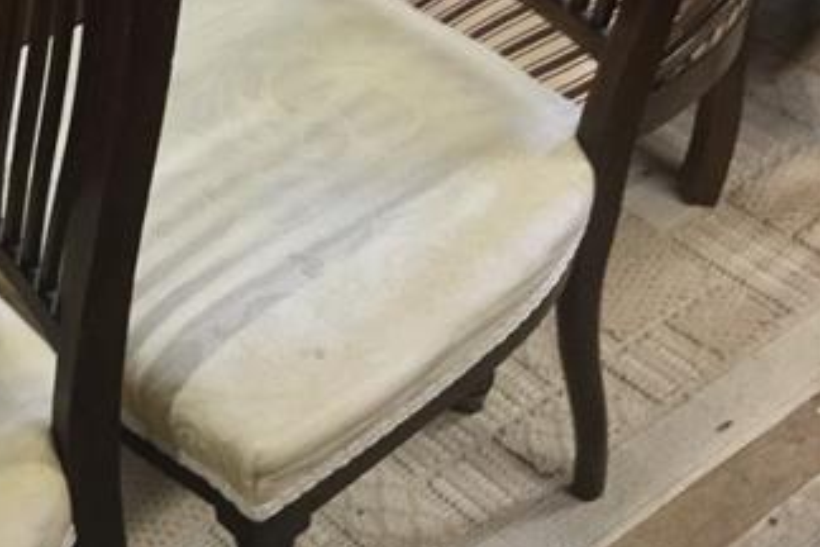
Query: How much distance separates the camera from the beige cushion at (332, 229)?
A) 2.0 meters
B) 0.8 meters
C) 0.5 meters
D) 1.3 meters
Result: A) 2.0 meters
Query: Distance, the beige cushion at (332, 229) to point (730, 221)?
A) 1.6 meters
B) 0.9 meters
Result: B) 0.9 meters
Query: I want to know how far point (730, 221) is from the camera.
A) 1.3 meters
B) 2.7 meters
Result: B) 2.7 meters
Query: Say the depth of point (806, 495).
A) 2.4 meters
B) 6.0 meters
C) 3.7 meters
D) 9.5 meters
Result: A) 2.4 meters
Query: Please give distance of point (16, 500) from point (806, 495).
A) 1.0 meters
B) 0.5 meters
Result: A) 1.0 meters
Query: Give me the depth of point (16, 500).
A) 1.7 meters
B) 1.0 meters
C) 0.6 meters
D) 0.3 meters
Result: A) 1.7 meters
